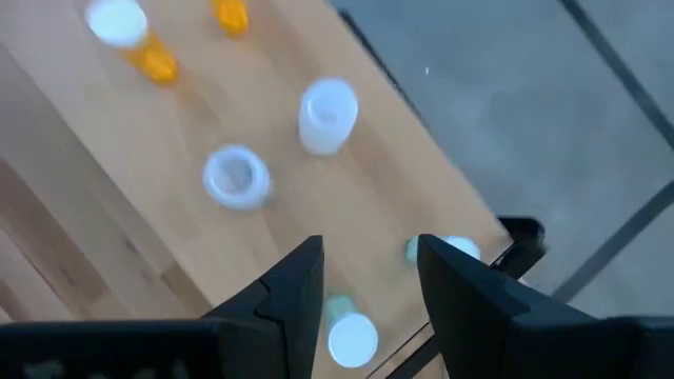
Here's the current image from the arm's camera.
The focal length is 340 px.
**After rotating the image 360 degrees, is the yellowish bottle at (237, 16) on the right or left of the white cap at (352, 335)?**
Left.

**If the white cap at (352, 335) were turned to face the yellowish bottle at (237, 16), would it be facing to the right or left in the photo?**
Left.

